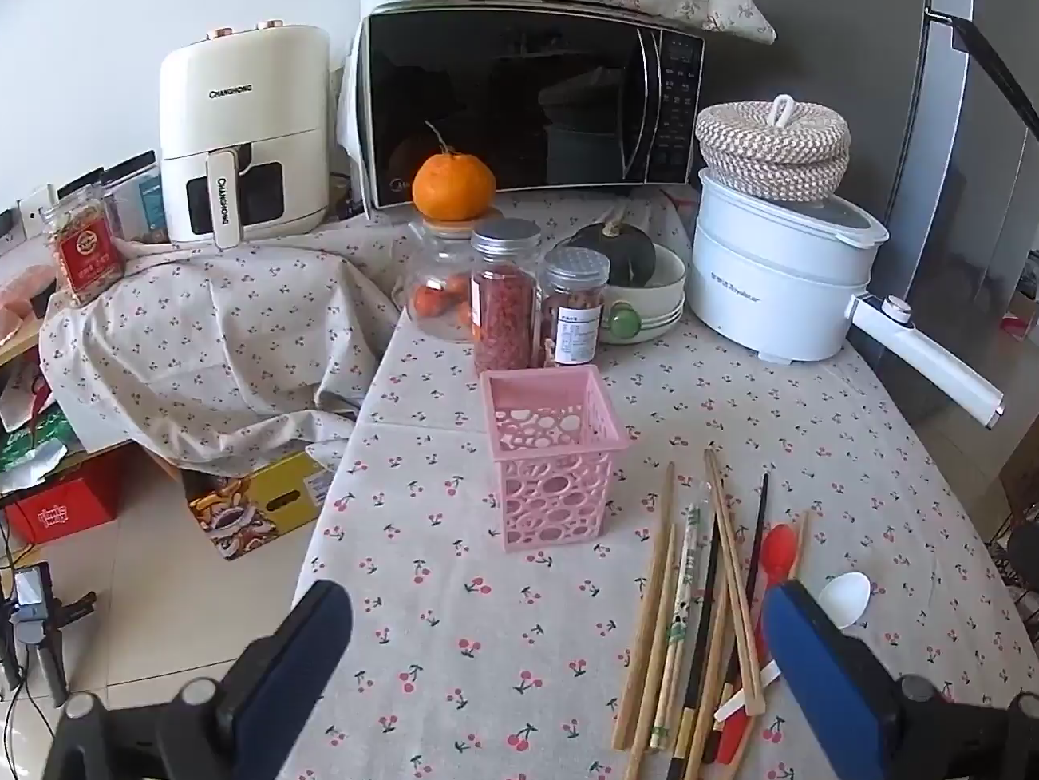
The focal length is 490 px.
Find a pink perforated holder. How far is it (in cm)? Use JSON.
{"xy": [547, 488], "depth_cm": 29.1}
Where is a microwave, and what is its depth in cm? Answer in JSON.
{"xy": [565, 95], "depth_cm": 48.8}
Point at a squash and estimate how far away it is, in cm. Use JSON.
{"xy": [454, 188], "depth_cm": 40.9}
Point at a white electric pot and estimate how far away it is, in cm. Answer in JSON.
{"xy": [777, 279], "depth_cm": 44.5}
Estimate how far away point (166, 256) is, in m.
0.440
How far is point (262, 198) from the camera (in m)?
0.458
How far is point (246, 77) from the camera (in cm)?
34.7
